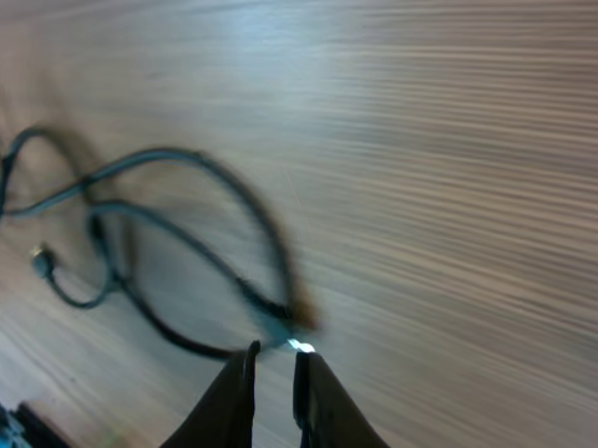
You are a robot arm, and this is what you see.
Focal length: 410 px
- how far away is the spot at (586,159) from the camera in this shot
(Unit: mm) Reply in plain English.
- Approximately 120 mm.
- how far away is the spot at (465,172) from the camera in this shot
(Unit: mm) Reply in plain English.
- Approximately 139 mm.
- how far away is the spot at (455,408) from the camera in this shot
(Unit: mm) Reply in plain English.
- Approximately 169 mm.
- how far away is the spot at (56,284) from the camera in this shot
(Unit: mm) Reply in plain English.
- Approximately 340 mm.
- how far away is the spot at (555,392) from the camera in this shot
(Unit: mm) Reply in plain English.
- Approximately 146 mm.
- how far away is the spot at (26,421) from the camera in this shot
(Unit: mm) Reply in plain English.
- Approximately 496 mm.
